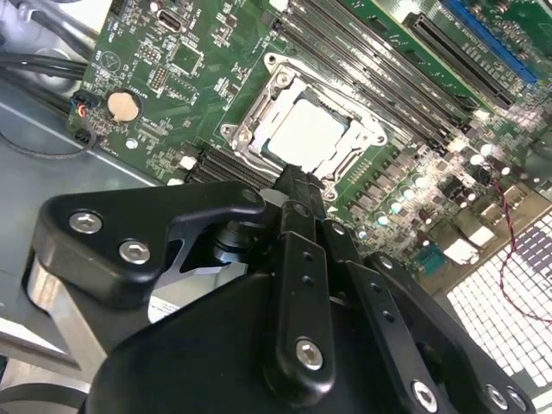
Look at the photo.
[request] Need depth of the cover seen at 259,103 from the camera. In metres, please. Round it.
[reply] 0.23 metres
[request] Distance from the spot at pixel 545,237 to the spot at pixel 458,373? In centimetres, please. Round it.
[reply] 20 centimetres
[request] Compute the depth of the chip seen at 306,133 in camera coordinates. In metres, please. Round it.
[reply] 0.23 metres
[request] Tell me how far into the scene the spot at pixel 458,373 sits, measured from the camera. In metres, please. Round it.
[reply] 0.08 metres
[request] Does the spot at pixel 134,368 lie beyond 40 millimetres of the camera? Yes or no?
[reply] Yes
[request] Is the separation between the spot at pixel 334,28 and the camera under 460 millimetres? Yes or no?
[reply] Yes
